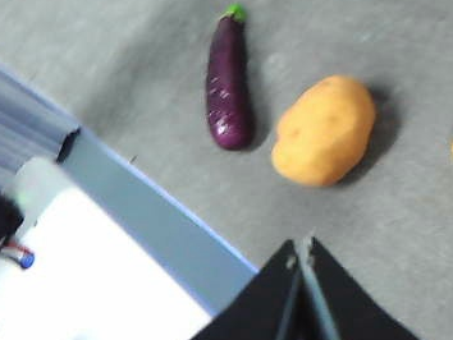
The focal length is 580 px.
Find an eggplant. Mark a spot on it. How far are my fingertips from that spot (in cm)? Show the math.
Where the fingertips would meet: pixel (301, 253), depth ≈ 13.4 cm
Eggplant: pixel (230, 118), depth ≈ 48.0 cm
Ahead = object depth - fingertip depth = 48.0 - 13.4 = 34.6 cm
Right of the fingertips ≈ -5.9 cm
Down from the fingertips ≈ -4.6 cm
Straight-line distance = √(ahead² + right² + down²) = √(34.6² + (-5.9)² + (-4.6)²) = 35.4 cm
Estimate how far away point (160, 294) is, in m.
0.472
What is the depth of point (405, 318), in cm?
38.3
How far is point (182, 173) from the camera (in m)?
0.520
